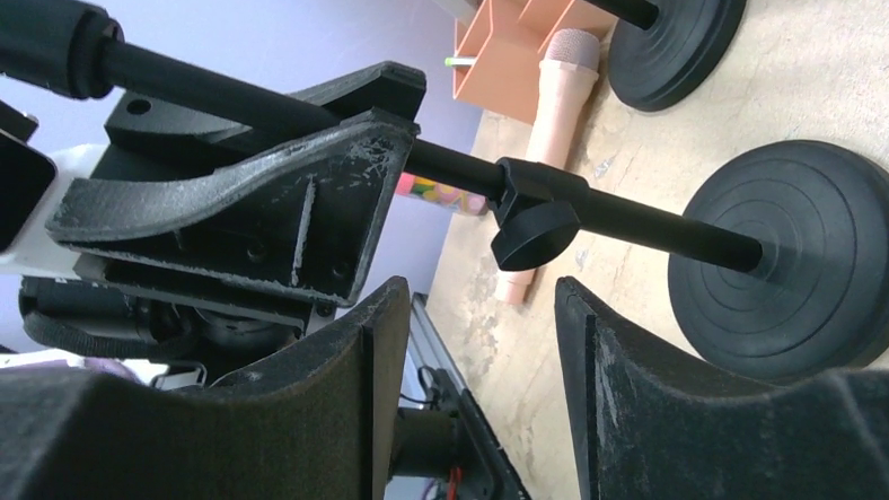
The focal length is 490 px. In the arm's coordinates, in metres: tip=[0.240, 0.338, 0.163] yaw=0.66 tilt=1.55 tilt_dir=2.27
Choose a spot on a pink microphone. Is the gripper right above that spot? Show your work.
Pink microphone: pixel (569, 64)
Going straight down, the gripper lands at: (793, 358)
Gap right in the picture ≈ -0.064 m
Gap up in the picture ≈ 0.258 m
Picture right, in the arm's axes = (cos(yaw), sin(yaw)) = (cos(0.66), sin(0.66)) = (0.790, 0.613)
Picture up, in the arm's axes = (-sin(yaw), cos(yaw)) = (-0.613, 0.790)
Move = gap right × picture right + gap up × picture up = -0.064 × (0.790, 0.613) + 0.258 × (-0.613, 0.790) = (-0.209, 0.165) m
New position = tip + move = (0.240, 0.338) + (-0.209, 0.165) = (0.031, 0.503) m
Length of the move = √((-0.209)² + 0.165²) = 0.266 m
Lined up (within 0.02 m)? 0.266 ≥ 0.02, so no
